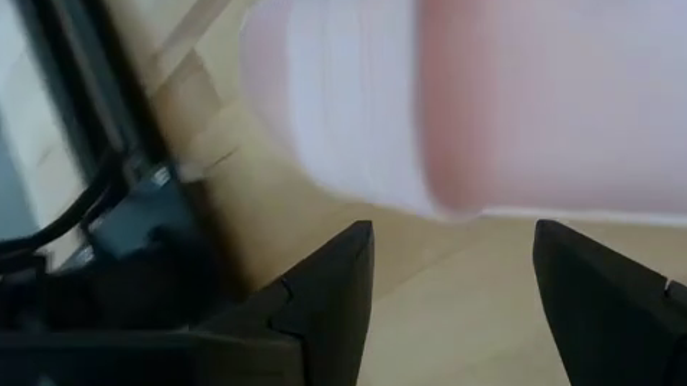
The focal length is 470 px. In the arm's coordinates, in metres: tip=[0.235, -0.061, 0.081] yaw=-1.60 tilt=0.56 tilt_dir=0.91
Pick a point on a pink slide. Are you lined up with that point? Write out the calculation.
Pink slide: pixel (468, 87)
Where the gripper would land: (497, 214)
Offset right in the image ≈ -0.007 m
Offset up in the image ≈ 0.041 m
Image right, in the arm's axes = (cos(yaw), sin(yaw)) = (cos(-1.60), sin(-1.60)) = (-0.029, -1.000)
Image up, in the arm's axes = (-sin(yaw), cos(yaw)) = (1.000, -0.029)
Move = offset right * image right + offset up * image up = -0.007 * (-0.029, -1.000) + 0.041 * (1.000, -0.029) = (0.041, 0.006) m
New position = tip + move = (0.235, -0.061) + (0.041, 0.006) = (0.276, -0.055) m
Length of the move = sqrt(0.041^2 + 0.006^2) = 0.041 m
Lined up (within 0.02 m)? 0.041 >= 0.02, so no
